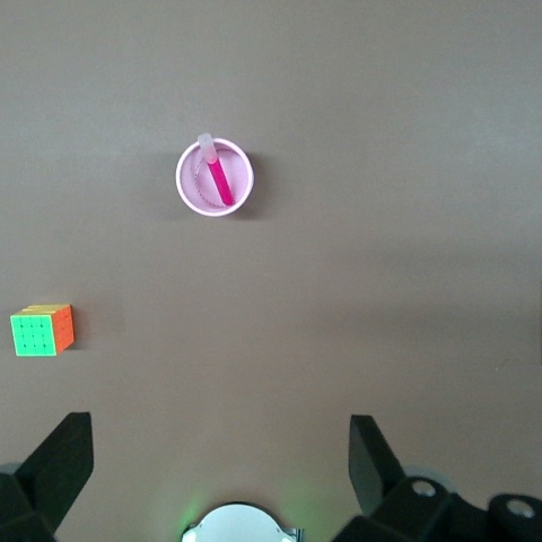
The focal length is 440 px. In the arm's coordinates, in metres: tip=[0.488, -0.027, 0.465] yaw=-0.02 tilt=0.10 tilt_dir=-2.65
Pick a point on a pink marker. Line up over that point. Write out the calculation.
Pink marker: at (206, 143)
Where the gripper would land: (268, 274)
Gap right in the image ≈ -0.064 m
Gap up in the image ≈ 0.166 m
Image right, in the arm's axes = (cos(yaw), sin(yaw)) = (cos(-0.02), sin(-0.02)) = (1.000, -0.020)
Image up, in the arm's axes = (-sin(yaw), cos(yaw)) = (0.020, 1.000)
Move = gap right × image right + gap up × image up = -0.064 × (1.000, -0.020) + 0.166 × (0.020, 1.000) = (-0.061, 0.167) m
Goal = tip + move = (0.488, -0.027) + (-0.061, 0.167) = (0.427, 0.140) m
Distance to move = √((-0.061)² + 0.167²) = 0.178 m
Lined up before the move (within 0.02 m)? 0.178 ≥ 0.02, so no
